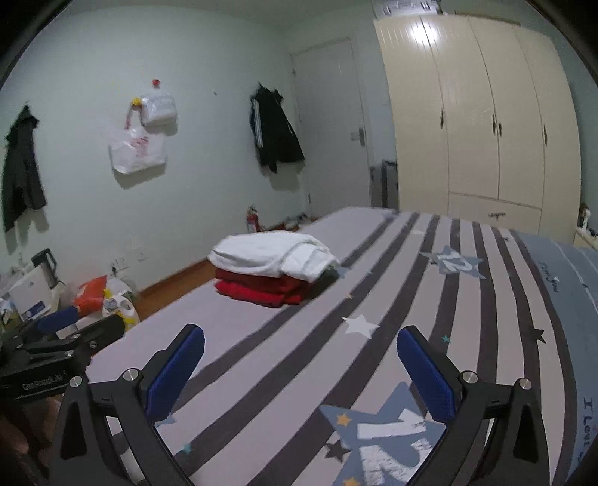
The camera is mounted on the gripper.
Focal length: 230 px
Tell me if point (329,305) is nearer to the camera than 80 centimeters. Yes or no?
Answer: yes
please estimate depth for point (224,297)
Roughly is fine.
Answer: 56 centimeters
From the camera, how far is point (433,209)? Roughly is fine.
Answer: 150 centimeters
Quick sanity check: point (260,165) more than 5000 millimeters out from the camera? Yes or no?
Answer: no
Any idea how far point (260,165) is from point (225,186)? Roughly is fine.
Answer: 50 centimeters
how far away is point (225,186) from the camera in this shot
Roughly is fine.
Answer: 200 centimeters
